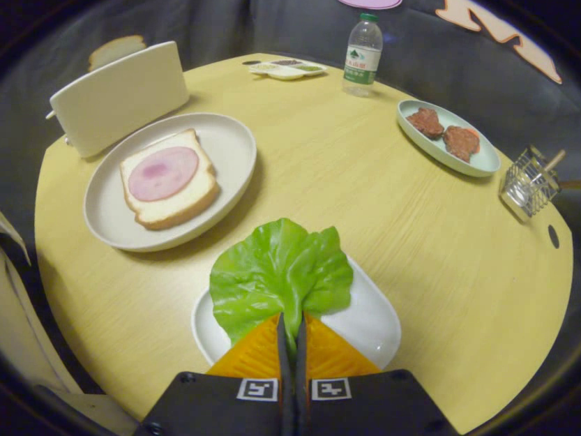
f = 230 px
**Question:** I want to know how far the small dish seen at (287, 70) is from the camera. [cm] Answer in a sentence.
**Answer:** The range from the camera to the small dish seen at (287, 70) is 43.3 cm.

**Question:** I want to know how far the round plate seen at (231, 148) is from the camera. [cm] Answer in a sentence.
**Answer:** The round plate seen at (231, 148) sits 25.5 cm from the camera.

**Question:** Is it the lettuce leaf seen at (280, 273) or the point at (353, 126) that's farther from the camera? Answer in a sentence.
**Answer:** Of the lettuce leaf seen at (280, 273) and the point at (353, 126), the camera is farther from the point at (353, 126).

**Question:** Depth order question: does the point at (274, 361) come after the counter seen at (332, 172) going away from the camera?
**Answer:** No

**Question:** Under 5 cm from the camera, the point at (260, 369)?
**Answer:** No

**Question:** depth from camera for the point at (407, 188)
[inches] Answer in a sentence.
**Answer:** From where the picture was taken, the point at (407, 188) is about 10.1 in away.

